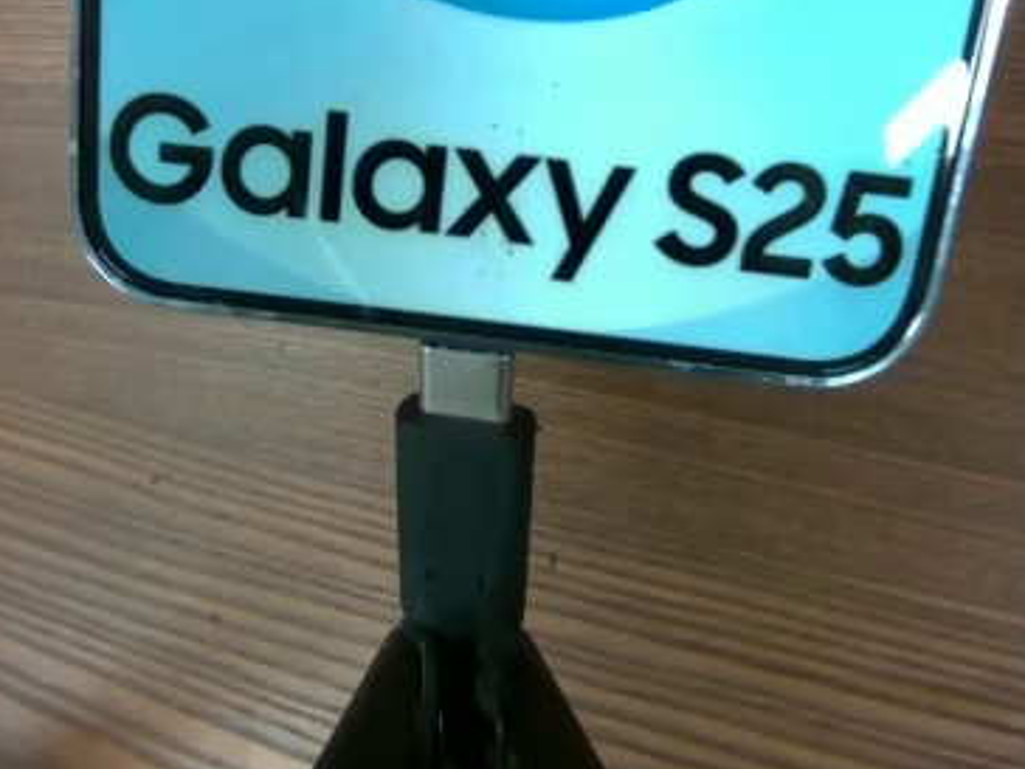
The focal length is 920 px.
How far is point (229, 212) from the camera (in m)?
0.073
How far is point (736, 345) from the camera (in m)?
0.071
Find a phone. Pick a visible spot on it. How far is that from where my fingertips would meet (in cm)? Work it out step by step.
Where the fingertips would meet: pixel (459, 671), depth ≈ 9.5 cm
Phone: pixel (530, 85), depth ≈ 6.9 cm
Forward = object depth − fingertip depth = 6.9 − 9.5 = -2.6 cm
Right of the fingertips ≈ 0.5 cm
Down from the fingertips ≈ -5.4 cm
Total distance = √(forward² + right² + down²) = √((-2.6)² + 0.5² + (-5.4)²) = 6.0 cm
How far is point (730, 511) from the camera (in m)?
0.265
